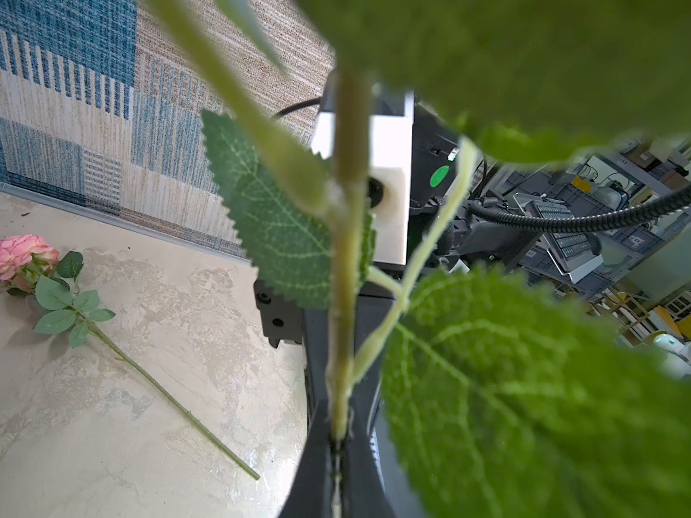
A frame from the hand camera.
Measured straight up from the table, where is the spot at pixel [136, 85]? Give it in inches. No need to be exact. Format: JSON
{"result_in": 10}
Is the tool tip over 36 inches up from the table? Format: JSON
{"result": false}
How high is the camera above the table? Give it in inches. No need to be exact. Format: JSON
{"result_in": 19}
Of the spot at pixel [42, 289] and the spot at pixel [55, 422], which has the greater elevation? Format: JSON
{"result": "spot at pixel [42, 289]"}
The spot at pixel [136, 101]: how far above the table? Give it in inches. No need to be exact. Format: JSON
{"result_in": 9}
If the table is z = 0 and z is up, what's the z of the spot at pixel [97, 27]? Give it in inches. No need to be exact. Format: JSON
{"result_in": 12}
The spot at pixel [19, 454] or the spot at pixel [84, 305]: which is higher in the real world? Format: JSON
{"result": "spot at pixel [84, 305]"}
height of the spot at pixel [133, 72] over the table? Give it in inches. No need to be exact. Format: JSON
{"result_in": 10}
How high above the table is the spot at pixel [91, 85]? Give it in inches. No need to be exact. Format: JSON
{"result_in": 8}
